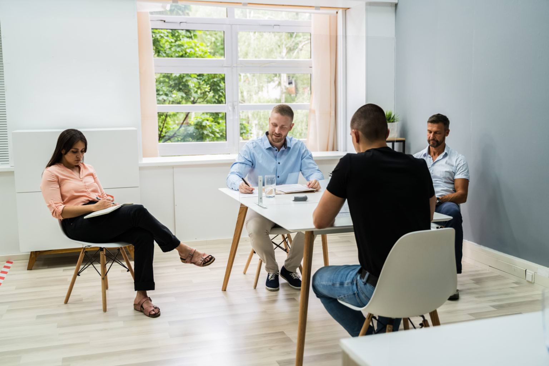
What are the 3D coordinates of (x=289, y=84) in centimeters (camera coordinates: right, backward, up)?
(17, -536, 108)

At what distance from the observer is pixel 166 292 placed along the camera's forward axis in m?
3.51

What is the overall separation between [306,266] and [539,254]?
6.87 feet

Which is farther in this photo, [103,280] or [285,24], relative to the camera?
[285,24]

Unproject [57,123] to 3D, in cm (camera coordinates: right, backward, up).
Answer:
(-189, -430, 52)

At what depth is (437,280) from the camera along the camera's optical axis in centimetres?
181

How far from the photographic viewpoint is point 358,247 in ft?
6.64

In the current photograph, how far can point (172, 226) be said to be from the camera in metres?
4.70

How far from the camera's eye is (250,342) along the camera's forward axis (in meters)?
2.66

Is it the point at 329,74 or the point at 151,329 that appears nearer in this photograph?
the point at 151,329

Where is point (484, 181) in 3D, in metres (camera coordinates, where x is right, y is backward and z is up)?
(1.67, -3.91, 0.02)

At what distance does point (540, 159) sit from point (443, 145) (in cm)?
68

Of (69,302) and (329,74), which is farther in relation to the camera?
(329,74)

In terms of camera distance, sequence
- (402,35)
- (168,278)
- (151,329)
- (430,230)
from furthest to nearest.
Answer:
(402,35) > (168,278) > (151,329) > (430,230)

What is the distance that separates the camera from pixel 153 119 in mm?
4797

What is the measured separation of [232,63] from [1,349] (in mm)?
3434

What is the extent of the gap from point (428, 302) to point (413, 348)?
909 mm

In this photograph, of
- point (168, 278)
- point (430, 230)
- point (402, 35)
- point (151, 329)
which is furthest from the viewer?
point (402, 35)

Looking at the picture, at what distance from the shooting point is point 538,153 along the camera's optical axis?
11.3 ft

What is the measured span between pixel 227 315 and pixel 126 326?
0.60 meters

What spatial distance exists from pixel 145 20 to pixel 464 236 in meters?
3.50

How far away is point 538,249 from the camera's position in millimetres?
3488

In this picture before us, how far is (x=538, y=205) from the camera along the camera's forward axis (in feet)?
11.4
